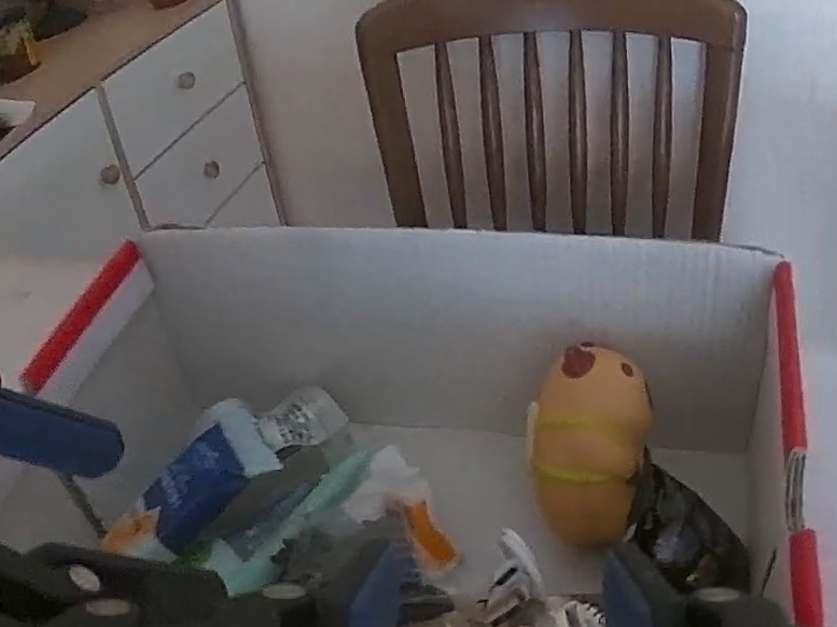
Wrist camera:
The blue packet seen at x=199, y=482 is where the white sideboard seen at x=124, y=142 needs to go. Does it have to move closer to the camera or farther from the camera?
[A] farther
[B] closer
[B]
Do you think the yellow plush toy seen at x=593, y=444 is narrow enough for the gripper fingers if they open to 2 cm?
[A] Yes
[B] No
[B]
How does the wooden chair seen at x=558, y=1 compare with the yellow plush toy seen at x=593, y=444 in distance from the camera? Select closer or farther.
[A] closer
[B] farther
[B]
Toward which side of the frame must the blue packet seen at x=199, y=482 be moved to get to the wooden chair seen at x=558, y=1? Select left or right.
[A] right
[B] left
[A]
